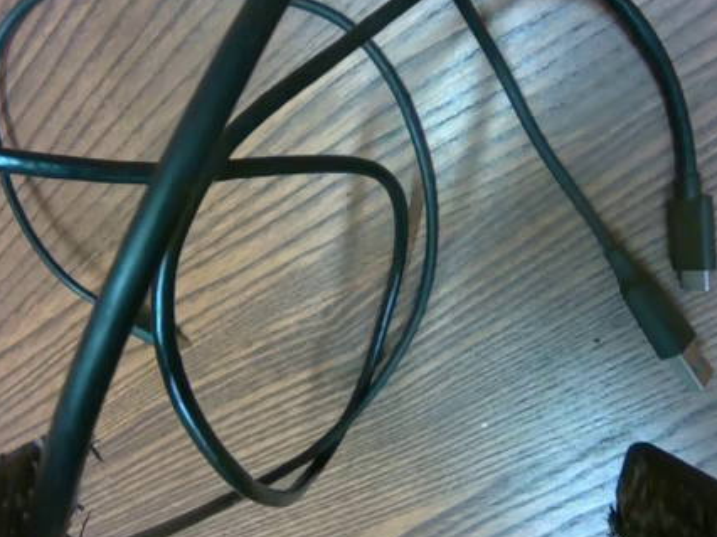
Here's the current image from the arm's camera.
1. Estimate the distance between the camera and the black plug located at (660, 320). Answer in mm.
173
2. Does the direction the gripper faces take it within 40 millimetres of the black plug located at (660, 320)?
No.
